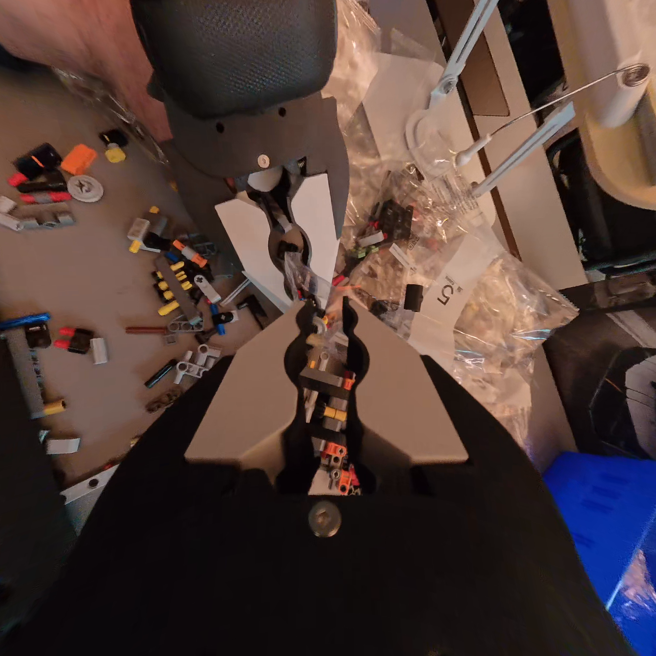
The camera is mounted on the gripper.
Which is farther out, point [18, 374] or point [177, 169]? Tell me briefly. Point [18, 374] sits farther back.
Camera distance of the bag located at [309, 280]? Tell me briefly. I'd estimate 191 millimeters.
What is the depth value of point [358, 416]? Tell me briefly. Roughly 73 millimeters.
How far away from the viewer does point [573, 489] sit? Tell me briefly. 307 millimeters, roughly.
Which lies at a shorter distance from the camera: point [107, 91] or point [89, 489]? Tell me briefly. Point [89, 489] sits closer.
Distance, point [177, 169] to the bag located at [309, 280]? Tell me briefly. Approximately 94 millimeters.
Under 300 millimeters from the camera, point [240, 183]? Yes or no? Yes.
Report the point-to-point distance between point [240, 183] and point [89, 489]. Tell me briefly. approx 199 millimeters
